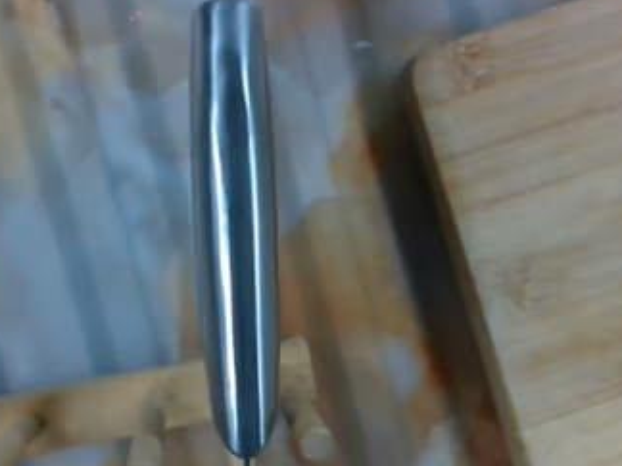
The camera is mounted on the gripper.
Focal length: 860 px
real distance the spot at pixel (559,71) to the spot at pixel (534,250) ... 63 mm
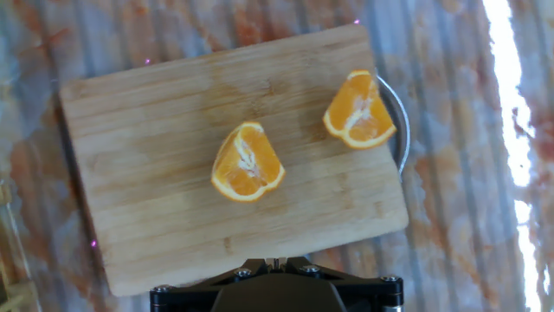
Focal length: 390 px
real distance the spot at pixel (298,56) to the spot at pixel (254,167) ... 135 mm
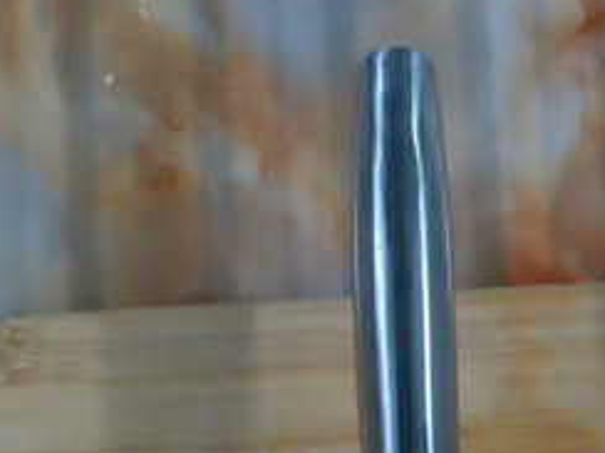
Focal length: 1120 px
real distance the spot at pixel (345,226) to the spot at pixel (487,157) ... 47 mm
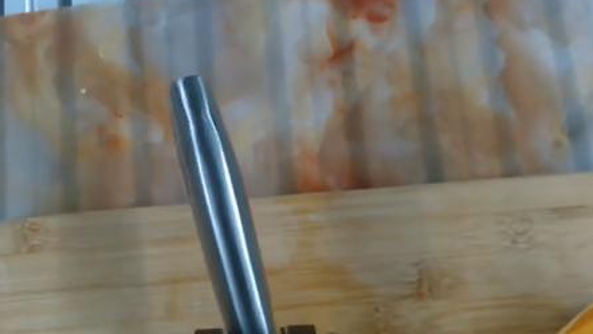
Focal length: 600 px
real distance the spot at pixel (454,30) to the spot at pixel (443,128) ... 58 mm
